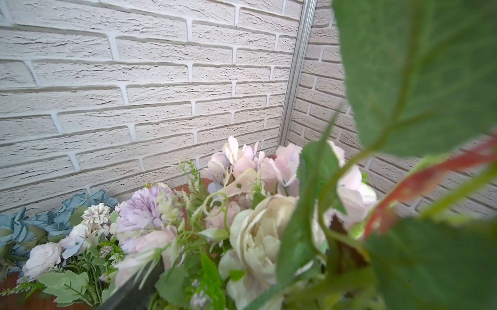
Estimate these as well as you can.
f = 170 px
<question>Judging by the image, how wide do you think the white flower at pixel (95, 216) is?</question>
<answer>4.2 centimeters.</answer>
